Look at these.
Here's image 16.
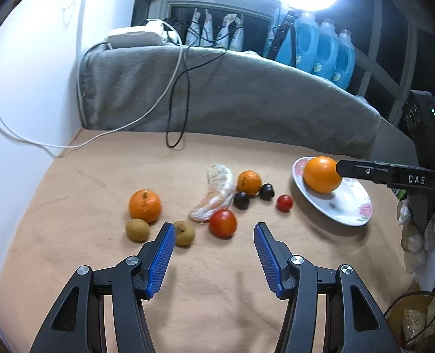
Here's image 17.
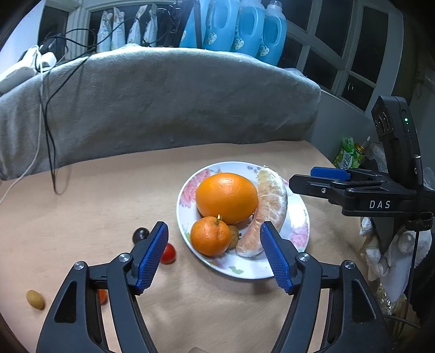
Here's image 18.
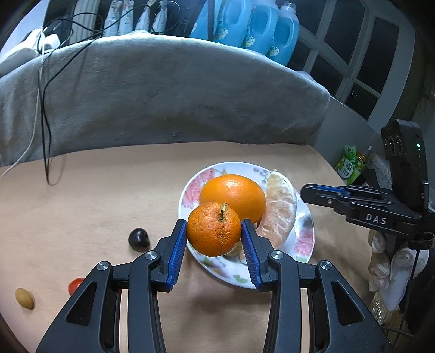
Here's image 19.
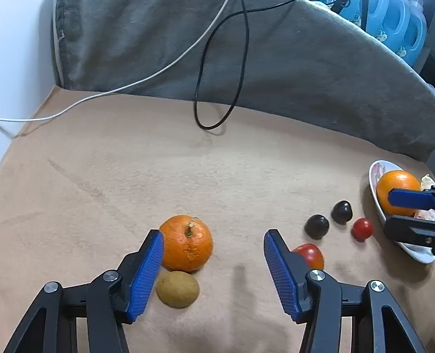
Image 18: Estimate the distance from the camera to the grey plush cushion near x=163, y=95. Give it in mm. 223
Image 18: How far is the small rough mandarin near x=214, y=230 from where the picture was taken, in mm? 104
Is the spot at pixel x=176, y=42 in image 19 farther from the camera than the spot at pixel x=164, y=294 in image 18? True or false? True
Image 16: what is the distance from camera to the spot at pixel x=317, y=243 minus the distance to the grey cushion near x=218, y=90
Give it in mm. -121
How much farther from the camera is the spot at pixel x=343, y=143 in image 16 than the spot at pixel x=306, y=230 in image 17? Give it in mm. 228
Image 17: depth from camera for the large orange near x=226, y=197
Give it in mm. 181
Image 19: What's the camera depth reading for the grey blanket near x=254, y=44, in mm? 238
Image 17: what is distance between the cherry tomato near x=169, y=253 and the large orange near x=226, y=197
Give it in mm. 87
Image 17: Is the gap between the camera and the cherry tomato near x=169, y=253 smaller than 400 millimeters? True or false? True
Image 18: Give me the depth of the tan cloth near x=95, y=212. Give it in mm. 169
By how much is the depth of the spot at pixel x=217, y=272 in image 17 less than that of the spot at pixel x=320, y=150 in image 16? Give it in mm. 270
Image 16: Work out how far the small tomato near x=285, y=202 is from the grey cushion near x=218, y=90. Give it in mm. 245
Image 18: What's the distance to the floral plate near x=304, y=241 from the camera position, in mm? 181
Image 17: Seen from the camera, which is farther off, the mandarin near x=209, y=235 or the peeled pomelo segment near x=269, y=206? peeled pomelo segment
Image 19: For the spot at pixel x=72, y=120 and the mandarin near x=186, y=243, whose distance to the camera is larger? spot at pixel x=72, y=120
